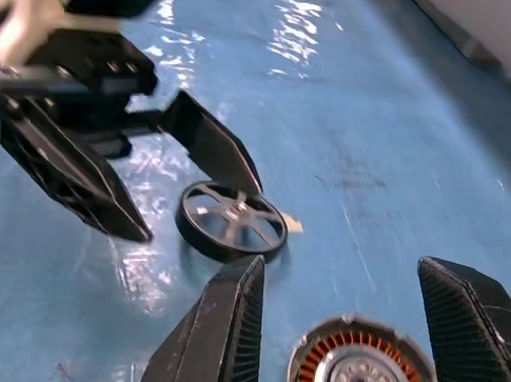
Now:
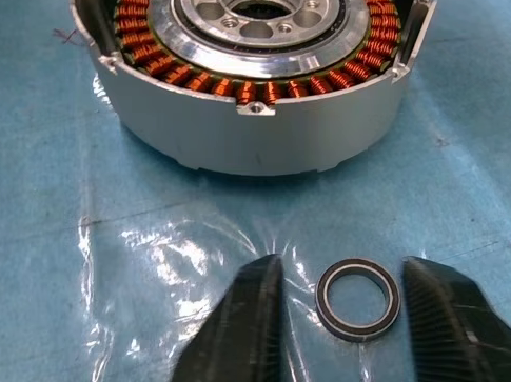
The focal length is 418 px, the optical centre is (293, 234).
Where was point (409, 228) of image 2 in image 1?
out of view
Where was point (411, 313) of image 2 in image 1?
on the gripper
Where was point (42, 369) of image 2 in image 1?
out of view
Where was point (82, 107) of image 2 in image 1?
out of view
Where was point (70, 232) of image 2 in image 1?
out of view
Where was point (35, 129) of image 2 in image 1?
out of view
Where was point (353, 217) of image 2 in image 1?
out of view
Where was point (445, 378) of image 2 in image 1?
on the gripper
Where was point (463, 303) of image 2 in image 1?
on the gripper
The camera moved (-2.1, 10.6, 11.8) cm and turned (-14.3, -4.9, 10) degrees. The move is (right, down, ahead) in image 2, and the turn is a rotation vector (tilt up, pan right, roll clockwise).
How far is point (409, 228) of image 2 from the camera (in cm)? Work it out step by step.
In image 1: out of view, so can't triangulate
Estimated depth ~ 10.8 cm
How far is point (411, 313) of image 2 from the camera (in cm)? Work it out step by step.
In image 1: it moves with the camera, so can't triangulate
Estimated depth ~ 9.2 cm
